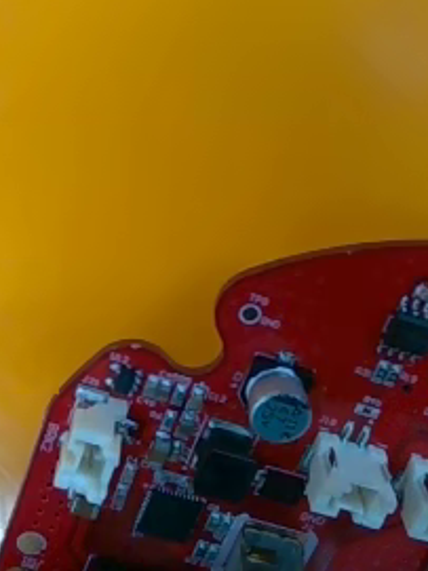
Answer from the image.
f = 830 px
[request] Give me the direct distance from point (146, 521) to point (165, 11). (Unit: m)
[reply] 0.067 metres
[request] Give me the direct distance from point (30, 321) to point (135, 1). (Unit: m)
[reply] 0.049 metres
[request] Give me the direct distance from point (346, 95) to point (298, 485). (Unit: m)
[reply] 0.055 metres
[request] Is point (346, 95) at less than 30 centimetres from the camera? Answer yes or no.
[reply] yes
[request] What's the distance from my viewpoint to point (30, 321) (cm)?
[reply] 12.3 centimetres
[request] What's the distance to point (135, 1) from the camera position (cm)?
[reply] 10.8 centimetres
